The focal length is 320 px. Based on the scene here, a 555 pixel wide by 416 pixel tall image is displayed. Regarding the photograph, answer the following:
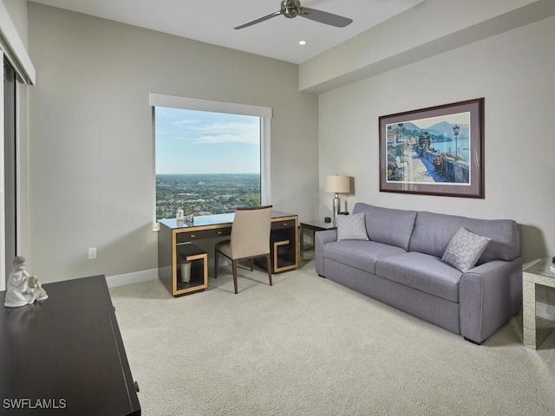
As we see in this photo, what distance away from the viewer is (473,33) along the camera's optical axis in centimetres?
287

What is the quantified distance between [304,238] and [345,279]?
154 centimetres

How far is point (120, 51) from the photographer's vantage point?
3.48 meters

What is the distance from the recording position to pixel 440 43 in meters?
3.09

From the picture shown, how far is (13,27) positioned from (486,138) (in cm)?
392

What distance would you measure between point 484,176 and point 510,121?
1.71 feet

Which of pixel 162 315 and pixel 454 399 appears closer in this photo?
pixel 454 399

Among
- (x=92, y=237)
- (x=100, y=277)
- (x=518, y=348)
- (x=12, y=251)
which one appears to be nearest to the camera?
(x=100, y=277)

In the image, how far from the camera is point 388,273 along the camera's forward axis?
2.92 meters

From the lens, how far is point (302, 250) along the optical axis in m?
4.76

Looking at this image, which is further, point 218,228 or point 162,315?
point 218,228

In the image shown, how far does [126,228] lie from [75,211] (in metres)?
0.53

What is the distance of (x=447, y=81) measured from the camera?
334cm

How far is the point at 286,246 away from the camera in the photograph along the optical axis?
13.8 feet

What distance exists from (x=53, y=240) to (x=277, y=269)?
7.95ft

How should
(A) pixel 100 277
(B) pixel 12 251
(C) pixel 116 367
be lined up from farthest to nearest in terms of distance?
1. (B) pixel 12 251
2. (A) pixel 100 277
3. (C) pixel 116 367

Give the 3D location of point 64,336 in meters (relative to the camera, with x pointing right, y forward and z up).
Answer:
(-0.75, 1.14, -0.45)

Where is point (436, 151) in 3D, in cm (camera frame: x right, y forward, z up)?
(171, 349, 61)

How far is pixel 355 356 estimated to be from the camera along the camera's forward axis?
220 cm

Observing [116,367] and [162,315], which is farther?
[162,315]

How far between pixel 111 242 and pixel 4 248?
3.68 feet

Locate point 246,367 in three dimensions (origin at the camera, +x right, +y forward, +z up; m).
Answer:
(-0.20, 2.09, -1.02)

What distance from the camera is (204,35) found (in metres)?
3.79
